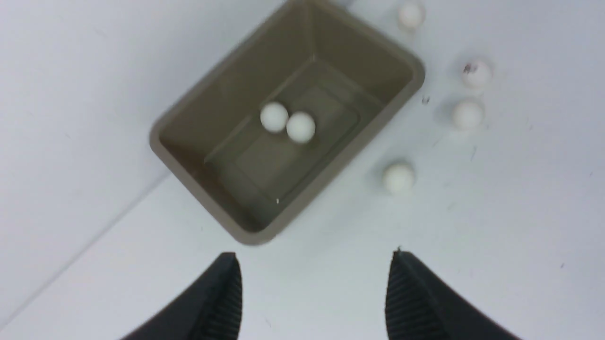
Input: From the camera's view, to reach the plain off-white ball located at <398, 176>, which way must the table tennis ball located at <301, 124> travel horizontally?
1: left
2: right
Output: 2: right
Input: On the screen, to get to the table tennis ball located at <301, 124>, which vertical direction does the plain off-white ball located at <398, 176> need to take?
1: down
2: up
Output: 2: up
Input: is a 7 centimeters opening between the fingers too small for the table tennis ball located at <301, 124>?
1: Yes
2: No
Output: 2: No
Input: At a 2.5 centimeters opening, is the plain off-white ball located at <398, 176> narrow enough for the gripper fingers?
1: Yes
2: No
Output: 2: No
